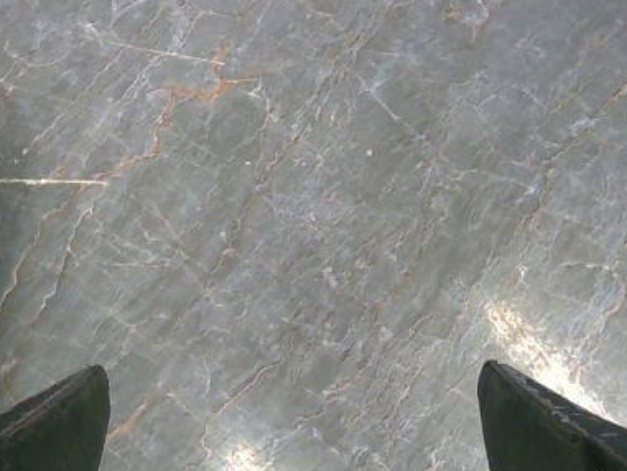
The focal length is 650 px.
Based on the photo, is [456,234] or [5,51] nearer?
[456,234]

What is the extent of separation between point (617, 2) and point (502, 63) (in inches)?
2.67

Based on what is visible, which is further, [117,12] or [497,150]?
[117,12]

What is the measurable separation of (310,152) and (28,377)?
185mm

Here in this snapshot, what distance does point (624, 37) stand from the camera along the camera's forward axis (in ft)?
1.126

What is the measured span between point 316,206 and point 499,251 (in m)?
0.094

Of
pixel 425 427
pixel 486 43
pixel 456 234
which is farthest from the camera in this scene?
pixel 486 43

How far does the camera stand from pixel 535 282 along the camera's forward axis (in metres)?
0.317

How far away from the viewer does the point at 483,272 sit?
1.049 feet

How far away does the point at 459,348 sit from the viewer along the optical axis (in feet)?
1.023

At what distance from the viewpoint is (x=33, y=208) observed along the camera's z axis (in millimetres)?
342

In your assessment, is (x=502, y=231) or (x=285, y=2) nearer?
(x=502, y=231)

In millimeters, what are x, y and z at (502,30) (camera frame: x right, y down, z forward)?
(98, -106, 348)

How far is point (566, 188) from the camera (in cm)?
32.7

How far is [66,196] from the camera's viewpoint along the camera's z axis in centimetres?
34.2

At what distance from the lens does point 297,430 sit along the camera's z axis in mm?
307

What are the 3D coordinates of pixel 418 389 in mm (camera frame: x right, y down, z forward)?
(51, 75, 309)

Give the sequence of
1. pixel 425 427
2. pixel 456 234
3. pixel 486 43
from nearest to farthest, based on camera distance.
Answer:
pixel 425 427 < pixel 456 234 < pixel 486 43

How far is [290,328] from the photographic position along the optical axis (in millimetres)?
319

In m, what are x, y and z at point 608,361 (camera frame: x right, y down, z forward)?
(0.141, 0.061, 0.306)

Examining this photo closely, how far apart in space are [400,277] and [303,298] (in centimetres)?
4.9

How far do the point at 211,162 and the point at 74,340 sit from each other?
116 mm

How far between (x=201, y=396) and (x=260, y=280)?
0.065 metres
